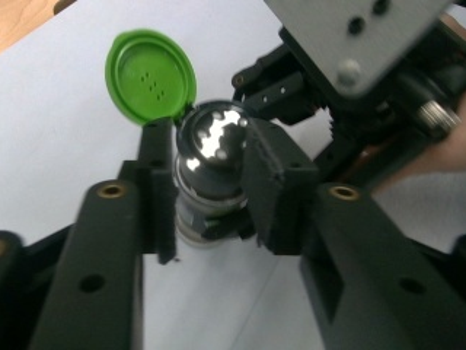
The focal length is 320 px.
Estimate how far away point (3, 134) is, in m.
0.25
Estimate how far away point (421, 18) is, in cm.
8.0
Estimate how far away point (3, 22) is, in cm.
34.2
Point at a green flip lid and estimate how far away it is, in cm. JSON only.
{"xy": [149, 76], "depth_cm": 13.0}
